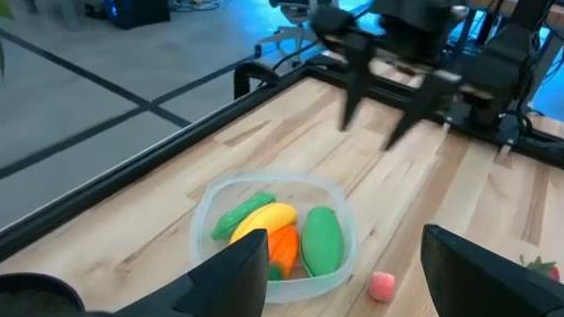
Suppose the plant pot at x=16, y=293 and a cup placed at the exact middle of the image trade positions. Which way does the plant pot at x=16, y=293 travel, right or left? right
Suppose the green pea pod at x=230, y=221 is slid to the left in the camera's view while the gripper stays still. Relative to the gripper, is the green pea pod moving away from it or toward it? away from it
